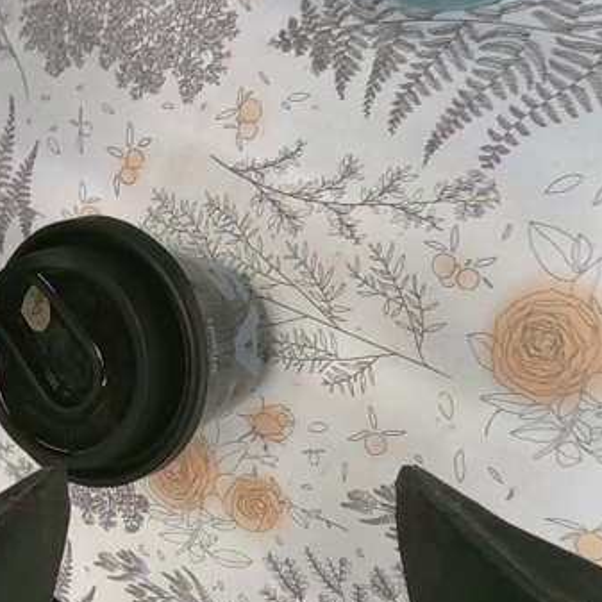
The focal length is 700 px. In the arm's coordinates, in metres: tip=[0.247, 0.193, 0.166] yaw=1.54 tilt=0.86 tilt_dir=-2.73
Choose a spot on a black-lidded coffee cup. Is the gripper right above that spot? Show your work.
Black-lidded coffee cup: at (118, 342)
Spot straight below the gripper: (402, 400)
Offset right in the picture ≈ -0.061 m
Offset up in the picture ≈ 0.027 m
Picture right, in the arm's axes = (cos(yaw), sin(yaw)) = (cos(1.54), sin(1.54)) = (0.031, 1.000)
Picture up, in the arm's axes = (-sin(yaw), cos(yaw)) = (-1.000, 0.031)
Move = offset right × picture right + offset up × picture up = -0.061 × (0.031, 1.000) + 0.027 × (-1.000, 0.031) = (-0.029, -0.060) m
Goal = tip + move = (0.247, 0.193) + (-0.029, -0.060) = (0.218, 0.133) m
Length of the move = √((-0.029)² + (-0.060)²) = 0.067 m
Lined up (within 0.02 m)? 0.067 ≥ 0.02, so no
